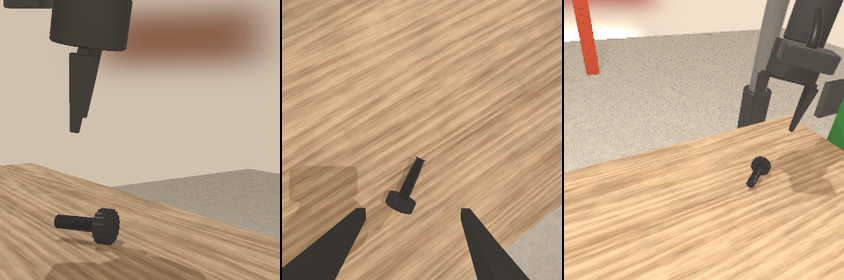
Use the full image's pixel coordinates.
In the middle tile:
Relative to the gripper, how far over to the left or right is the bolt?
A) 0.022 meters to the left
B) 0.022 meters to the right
A)
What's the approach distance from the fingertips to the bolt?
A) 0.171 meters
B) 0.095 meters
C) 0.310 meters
B)
